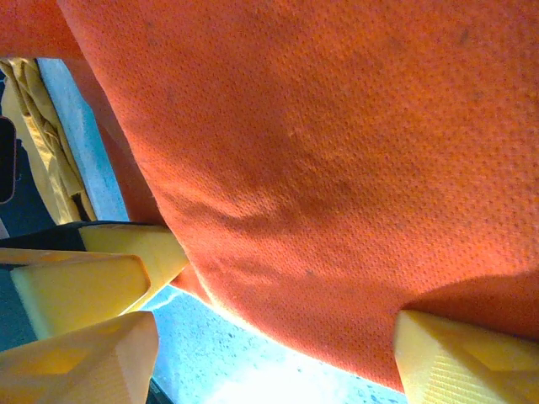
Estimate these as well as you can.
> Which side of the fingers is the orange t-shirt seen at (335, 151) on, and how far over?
0.015 m right
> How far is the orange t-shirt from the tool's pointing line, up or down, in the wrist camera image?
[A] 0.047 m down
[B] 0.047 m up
[B] 0.047 m up
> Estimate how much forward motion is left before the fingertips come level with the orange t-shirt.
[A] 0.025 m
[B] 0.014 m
[B] 0.014 m
